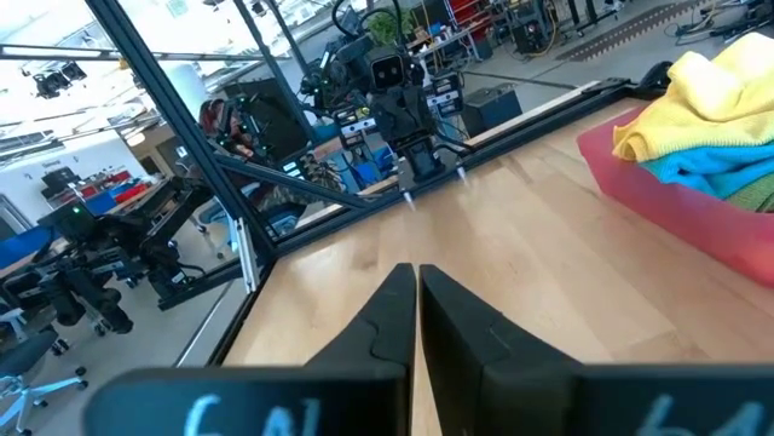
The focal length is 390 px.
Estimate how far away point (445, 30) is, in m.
4.09
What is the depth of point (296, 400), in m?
0.03
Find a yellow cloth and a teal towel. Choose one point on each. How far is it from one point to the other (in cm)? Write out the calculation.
Yellow cloth: pixel (714, 110), depth ≈ 32.7 cm
Teal towel: pixel (716, 170), depth ≈ 28.8 cm
Difference in the image plane ≈ 6.3 cm
Depth difference = 32.7 - 28.8 = 3.9 cm
Total distance = √(difference in the image plane² + depth difference²) = √(6.3² + 3.9²) = 7.4 cm
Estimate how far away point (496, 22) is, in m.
4.21
